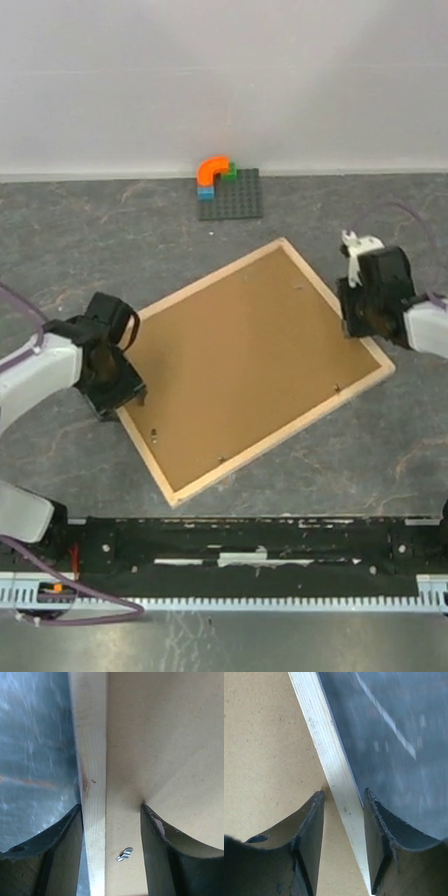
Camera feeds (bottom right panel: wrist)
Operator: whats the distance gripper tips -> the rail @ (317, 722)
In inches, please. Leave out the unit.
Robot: 2.0
